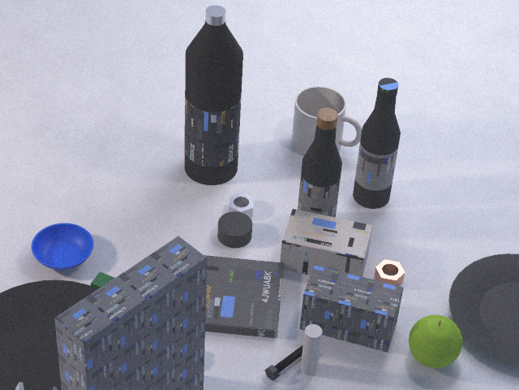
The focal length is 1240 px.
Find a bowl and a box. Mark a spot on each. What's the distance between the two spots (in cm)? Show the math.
Bowl: pixel (62, 246), depth: about 188.9 cm
Box: pixel (351, 307), depth: about 173.4 cm
Difference in the image plane: about 43.6 cm
Depth difference = 188.9 - 173.4 = 15.5 cm
Straight-line distance = sqrt(difference in the image plane^2 + depth difference^2) = sqrt(43.6^2 + 15.5^2) = 46.3 cm
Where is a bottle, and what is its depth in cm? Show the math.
Location: (321, 168)
Edge pixels: (302, 159), (342, 164)
Size in the image = sqrt((342 - 302)^2 + (164 - 159)^2) = 40 px
Real size: about 5.9 cm
Distance from the camera = focal length * real size / size in the image = 1240 * 5.9 / 40 = 182.9 cm
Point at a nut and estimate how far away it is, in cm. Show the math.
Location: (242, 201)
Edge pixels: (229, 203), (252, 205)
Size in the image = sqrt((252 - 229)^2 + (205 - 203)^2) = 23 px
Real size: about 3.7 cm
Distance from the camera = focal length * real size / size in the image = 1240 * 3.7 / 23 = 199.5 cm
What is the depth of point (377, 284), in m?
1.765
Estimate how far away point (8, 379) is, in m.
1.703
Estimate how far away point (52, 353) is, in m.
1.739
